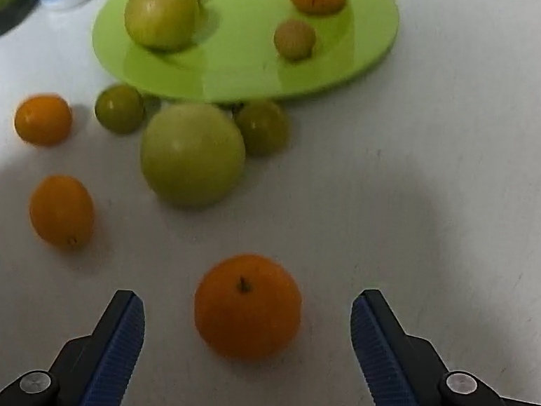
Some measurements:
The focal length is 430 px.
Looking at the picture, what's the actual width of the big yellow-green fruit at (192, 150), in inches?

1.9

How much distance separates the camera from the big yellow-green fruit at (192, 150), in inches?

7.3

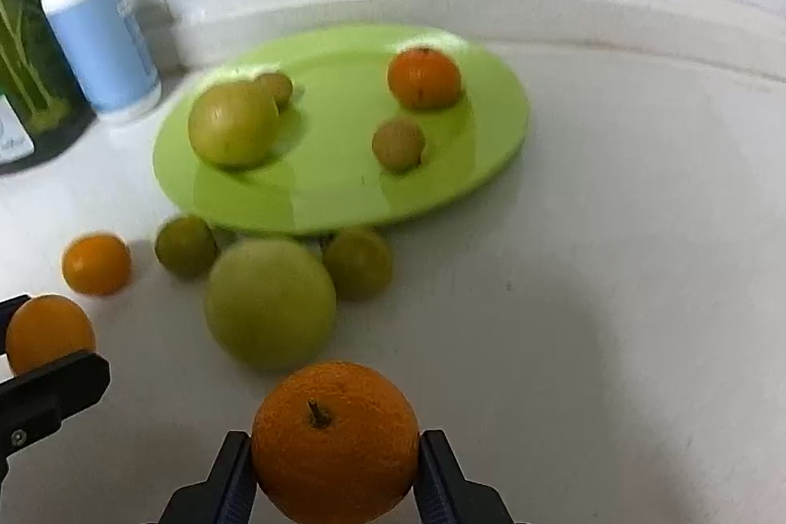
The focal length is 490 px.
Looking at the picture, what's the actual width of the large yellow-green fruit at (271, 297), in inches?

1.9

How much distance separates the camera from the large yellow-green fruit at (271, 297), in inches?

6.5

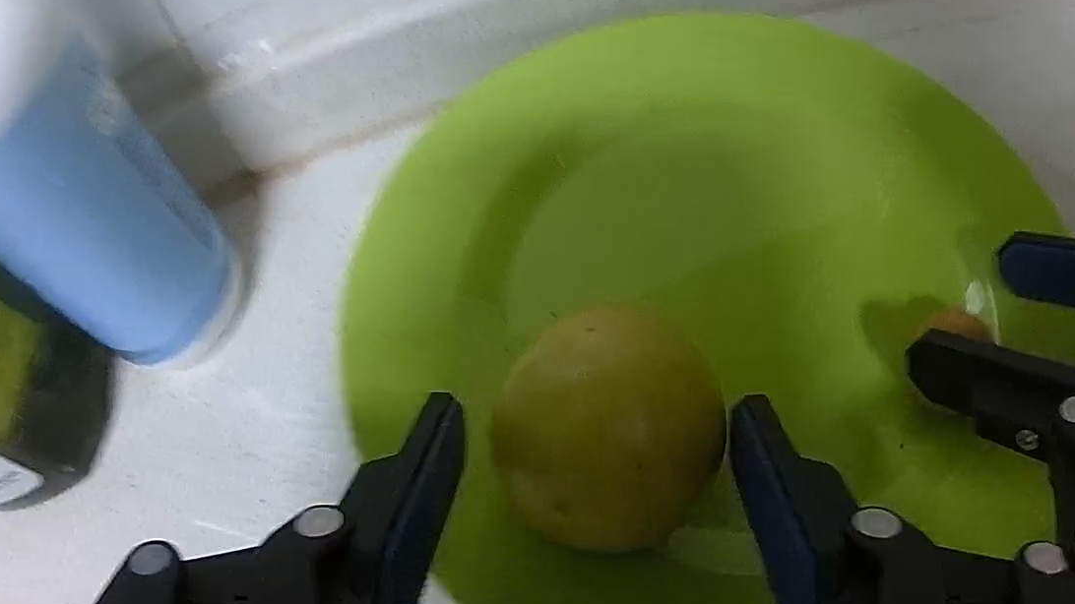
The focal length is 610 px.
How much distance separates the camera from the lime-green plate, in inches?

7.4

